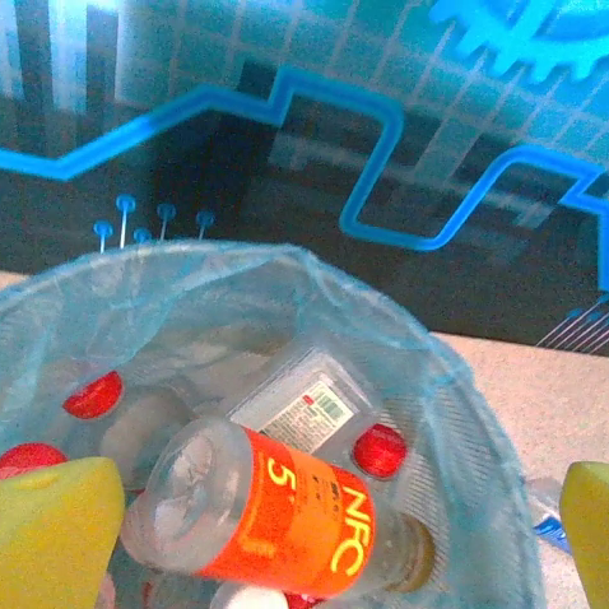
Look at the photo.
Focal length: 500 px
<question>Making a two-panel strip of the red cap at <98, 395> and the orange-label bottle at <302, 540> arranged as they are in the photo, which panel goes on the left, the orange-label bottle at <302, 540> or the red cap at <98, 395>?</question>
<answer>the red cap</answer>
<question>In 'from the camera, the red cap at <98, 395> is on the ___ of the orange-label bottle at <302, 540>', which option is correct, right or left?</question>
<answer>left</answer>
